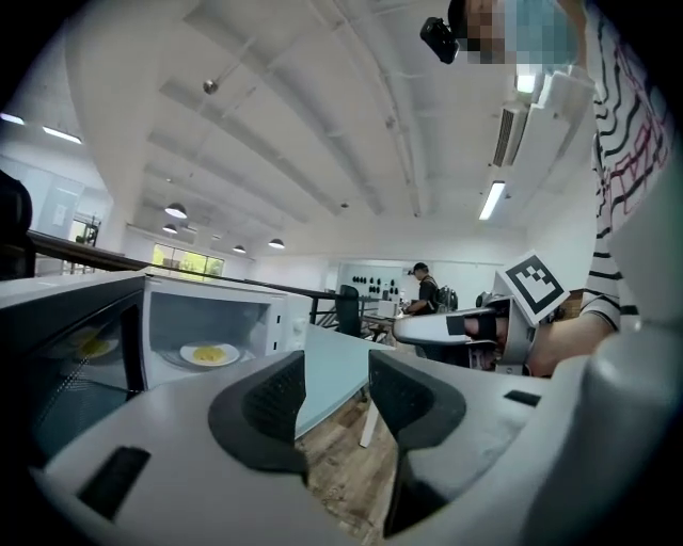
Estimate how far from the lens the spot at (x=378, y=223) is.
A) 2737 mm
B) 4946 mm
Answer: B
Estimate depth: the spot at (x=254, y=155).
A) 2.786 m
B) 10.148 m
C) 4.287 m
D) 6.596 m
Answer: A
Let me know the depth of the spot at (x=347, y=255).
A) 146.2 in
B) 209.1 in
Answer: B
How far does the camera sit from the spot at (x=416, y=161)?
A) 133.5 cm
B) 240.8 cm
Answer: B
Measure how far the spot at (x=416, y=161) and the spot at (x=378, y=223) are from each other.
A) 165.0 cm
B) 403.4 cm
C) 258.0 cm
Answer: C
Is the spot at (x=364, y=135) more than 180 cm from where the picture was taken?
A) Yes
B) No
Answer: A
